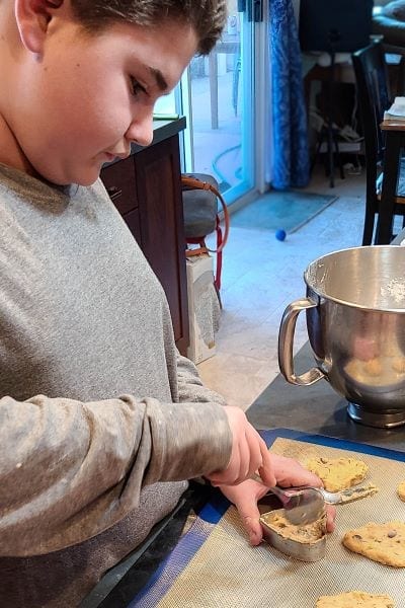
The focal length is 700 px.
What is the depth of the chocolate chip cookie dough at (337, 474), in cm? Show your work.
Endpoints: (307, 468), (368, 467)
True span ≈ 7.1 cm
Span in the image = √((368 - 307)² + (468 - 467)²) = 61 px
Depth = focal length × true span / span in the image = 700 × 7.1 / 61 = 81.5 cm
